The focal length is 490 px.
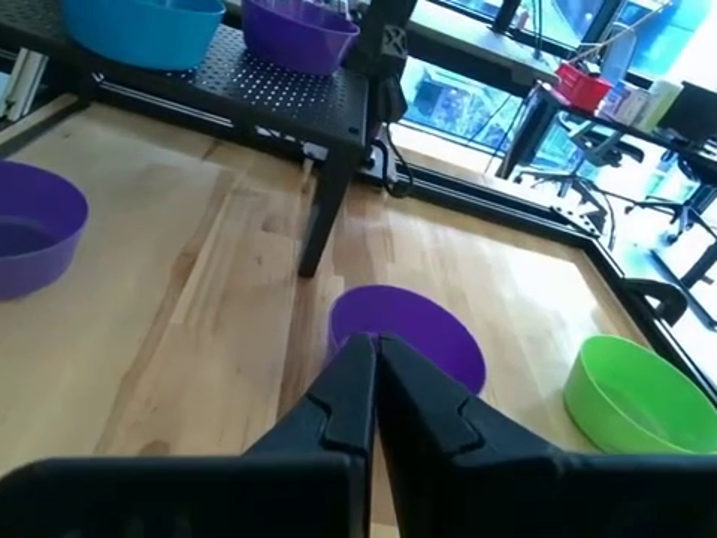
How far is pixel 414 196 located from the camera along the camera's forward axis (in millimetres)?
663

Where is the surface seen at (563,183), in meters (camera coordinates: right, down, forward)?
(1.306, -0.549, 3.156)

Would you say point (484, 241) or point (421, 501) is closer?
point (421, 501)

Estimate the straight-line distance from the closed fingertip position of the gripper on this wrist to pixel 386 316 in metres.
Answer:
0.28

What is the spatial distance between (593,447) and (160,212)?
42.0 centimetres

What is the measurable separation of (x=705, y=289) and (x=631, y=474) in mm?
3871

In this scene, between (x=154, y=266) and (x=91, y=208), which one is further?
(x=91, y=208)

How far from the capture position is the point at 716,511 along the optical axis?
3.6 cm

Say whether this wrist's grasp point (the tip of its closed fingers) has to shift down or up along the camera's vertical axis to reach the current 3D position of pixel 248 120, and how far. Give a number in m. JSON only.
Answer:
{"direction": "up", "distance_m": 0.128}

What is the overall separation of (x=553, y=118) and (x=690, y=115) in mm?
595

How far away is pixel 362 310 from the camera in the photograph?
0.38 metres

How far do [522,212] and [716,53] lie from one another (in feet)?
12.01

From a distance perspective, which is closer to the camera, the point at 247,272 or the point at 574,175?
the point at 247,272

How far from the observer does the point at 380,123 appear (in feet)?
2.00

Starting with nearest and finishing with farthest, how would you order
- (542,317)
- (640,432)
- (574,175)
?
(640,432)
(542,317)
(574,175)

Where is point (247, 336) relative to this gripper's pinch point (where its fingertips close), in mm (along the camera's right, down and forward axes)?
(-87, 32, 247)

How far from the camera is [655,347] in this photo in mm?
555

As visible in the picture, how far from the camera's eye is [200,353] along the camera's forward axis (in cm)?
32.8

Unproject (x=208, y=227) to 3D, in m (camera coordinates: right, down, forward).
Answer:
(-0.141, -0.039, 0.445)

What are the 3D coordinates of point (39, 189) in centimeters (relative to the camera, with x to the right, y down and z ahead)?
(-24.4, -6.1, 35.4)

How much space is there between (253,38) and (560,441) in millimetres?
438

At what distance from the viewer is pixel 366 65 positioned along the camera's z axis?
55.4 cm

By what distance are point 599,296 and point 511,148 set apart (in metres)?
2.23

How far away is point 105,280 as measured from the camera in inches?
13.77

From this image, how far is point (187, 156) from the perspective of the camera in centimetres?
53.9

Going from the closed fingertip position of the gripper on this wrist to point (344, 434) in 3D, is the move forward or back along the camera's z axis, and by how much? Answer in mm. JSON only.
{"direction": "back", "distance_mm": 47}

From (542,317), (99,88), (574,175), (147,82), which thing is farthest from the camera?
(574,175)
